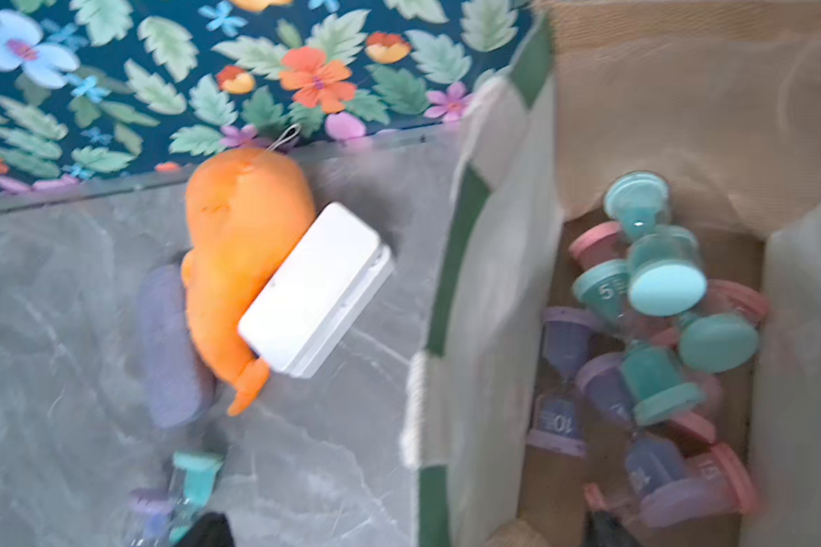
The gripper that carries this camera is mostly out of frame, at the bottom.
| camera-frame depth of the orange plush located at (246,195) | 16.2 inches |
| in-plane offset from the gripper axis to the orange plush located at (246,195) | left 5.0 inches, down 1.6 inches |
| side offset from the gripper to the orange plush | left 5.0 inches |
